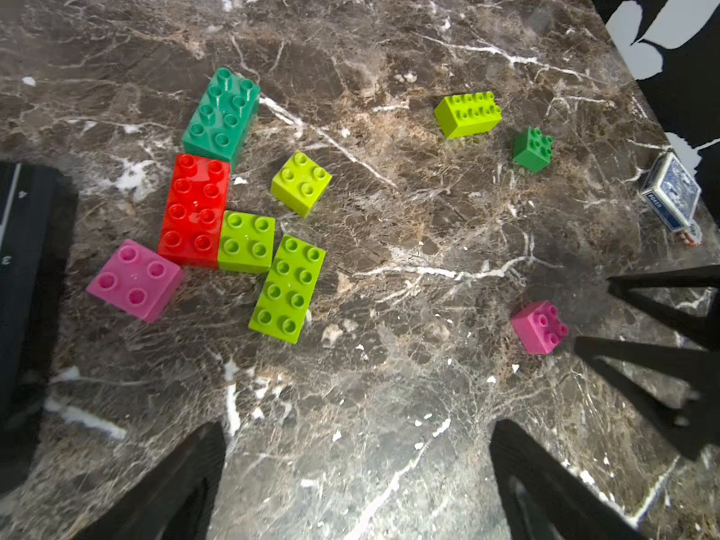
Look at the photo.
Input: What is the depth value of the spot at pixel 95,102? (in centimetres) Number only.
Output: 19.3
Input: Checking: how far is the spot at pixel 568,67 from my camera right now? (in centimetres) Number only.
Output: 43.1
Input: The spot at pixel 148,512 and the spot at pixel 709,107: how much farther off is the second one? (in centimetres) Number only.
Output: 43.6
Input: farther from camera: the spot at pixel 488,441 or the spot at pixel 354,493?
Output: spot at pixel 488,441
